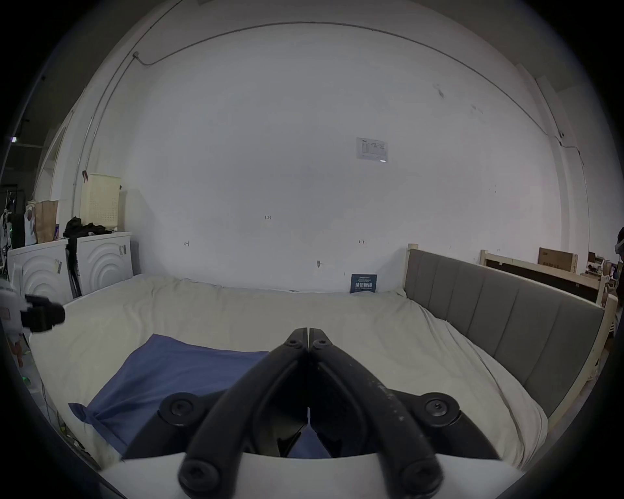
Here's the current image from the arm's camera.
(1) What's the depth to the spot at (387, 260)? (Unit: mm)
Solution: Approx. 1171 mm
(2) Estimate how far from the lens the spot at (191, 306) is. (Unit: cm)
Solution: Approx. 75.1 cm
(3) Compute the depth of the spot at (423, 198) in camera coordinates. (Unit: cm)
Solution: Approx. 111.7 cm
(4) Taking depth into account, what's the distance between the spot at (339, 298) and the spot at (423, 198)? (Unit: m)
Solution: Approx. 0.908 m
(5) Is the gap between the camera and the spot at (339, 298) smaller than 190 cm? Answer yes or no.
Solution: Yes
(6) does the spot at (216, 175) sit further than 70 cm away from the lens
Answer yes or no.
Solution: Yes
